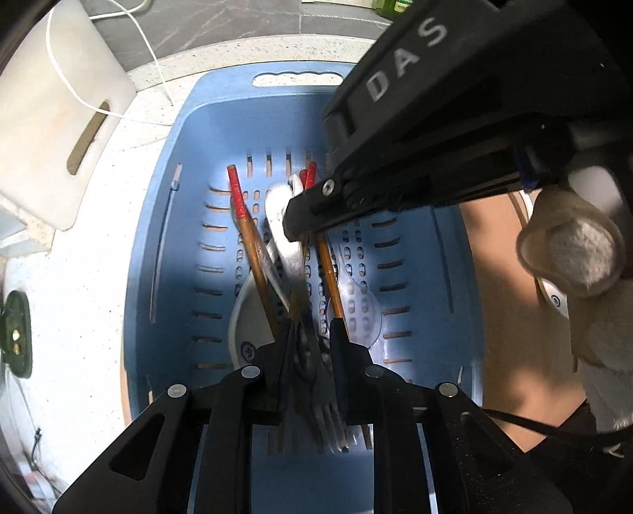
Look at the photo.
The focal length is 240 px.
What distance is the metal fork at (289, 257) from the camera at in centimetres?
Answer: 14.7 cm
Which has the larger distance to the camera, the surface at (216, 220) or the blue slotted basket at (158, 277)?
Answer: the surface at (216, 220)
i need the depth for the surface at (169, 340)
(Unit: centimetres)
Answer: 13.3 cm
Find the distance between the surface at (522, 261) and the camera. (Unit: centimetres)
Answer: 17.3 cm
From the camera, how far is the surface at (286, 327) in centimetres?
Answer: 10.6 cm
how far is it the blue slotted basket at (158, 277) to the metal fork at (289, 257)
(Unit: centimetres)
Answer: 8.5 cm
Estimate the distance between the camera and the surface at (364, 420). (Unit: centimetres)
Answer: 6.6 cm
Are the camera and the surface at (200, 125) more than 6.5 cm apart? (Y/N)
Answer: Y
